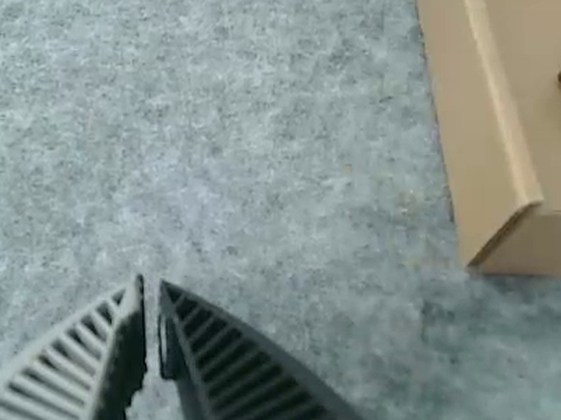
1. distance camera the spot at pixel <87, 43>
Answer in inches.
7.8
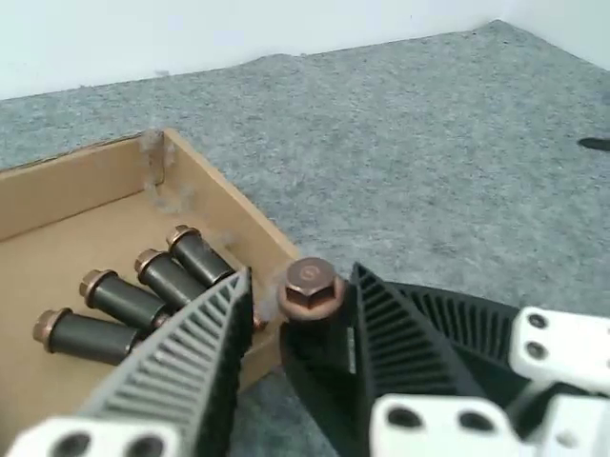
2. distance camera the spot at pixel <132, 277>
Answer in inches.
9.9
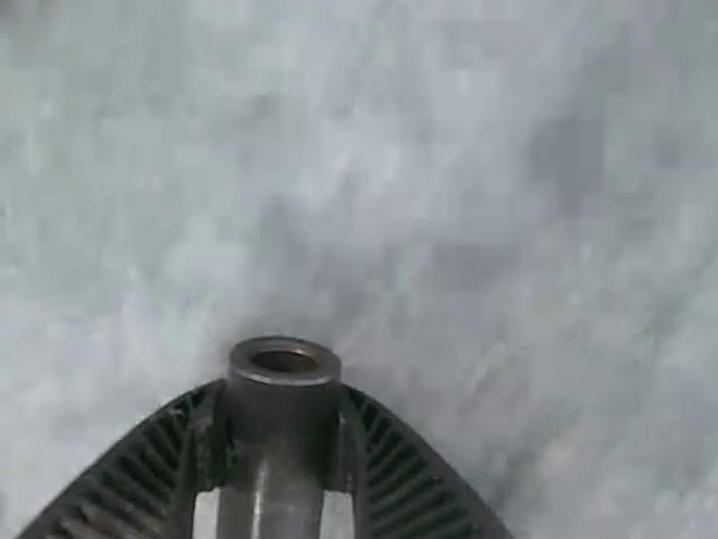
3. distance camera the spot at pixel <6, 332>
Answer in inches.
4.7
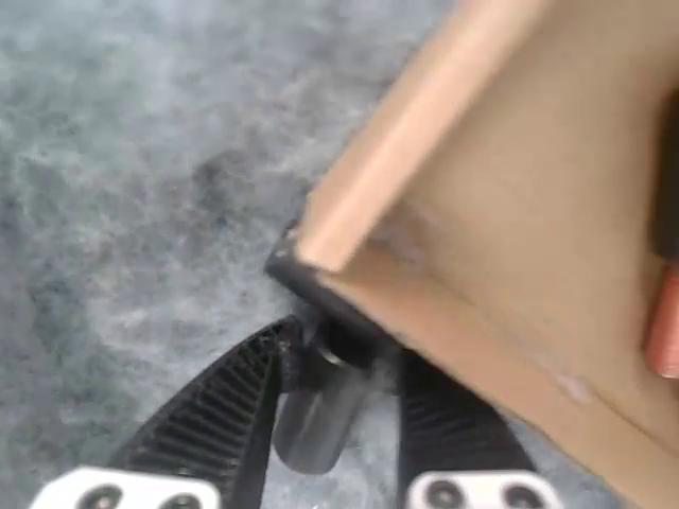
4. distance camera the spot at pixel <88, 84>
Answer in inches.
4.0
